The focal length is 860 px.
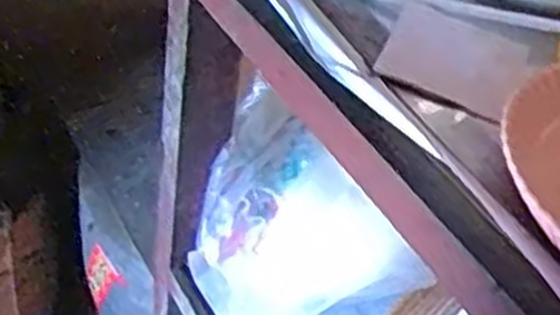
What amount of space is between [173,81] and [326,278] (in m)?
0.217

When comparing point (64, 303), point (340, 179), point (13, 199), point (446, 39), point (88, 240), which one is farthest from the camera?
point (64, 303)

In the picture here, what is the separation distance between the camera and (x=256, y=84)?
2.230ft

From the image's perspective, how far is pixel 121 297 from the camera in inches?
55.61

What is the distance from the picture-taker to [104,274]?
1391 millimetres

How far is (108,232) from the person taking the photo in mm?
1348

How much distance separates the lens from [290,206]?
2.389 feet

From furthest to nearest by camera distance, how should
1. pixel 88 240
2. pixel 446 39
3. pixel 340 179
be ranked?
pixel 88 240 > pixel 340 179 > pixel 446 39

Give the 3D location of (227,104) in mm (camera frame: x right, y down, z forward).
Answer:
(-42, -42, 687)

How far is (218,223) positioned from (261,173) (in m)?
0.056

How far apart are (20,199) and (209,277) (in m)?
0.817

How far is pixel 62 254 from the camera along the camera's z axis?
5.195 feet

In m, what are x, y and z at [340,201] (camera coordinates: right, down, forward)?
(0.049, 0.036, 0.723)

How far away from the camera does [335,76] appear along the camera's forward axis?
19.15 inches

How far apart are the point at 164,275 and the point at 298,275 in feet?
0.442

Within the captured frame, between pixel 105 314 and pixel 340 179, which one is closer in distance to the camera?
pixel 340 179

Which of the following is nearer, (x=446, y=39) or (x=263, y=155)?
(x=446, y=39)

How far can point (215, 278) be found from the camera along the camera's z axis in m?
0.783

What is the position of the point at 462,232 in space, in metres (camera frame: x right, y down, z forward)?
(0.082, 0.033, 0.408)

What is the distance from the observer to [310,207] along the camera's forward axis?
0.726m

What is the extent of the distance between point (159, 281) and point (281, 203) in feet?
0.517

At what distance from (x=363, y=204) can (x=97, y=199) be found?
0.730m
